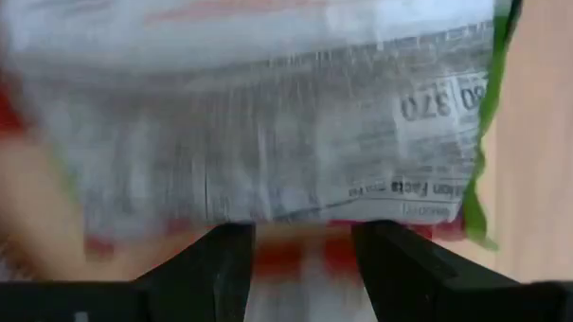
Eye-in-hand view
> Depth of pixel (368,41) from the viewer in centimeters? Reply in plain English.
I'd estimate 8.2 centimetres.
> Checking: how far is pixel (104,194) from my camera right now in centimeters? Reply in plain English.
It's 9.2 centimetres away.
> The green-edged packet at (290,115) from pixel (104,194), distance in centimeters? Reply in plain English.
The distance is about 6.2 centimetres.
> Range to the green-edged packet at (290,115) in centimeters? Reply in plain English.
8.4 centimetres.
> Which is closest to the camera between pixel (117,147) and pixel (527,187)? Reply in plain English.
Pretty sure it's pixel (117,147).
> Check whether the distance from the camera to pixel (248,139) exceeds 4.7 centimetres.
Yes
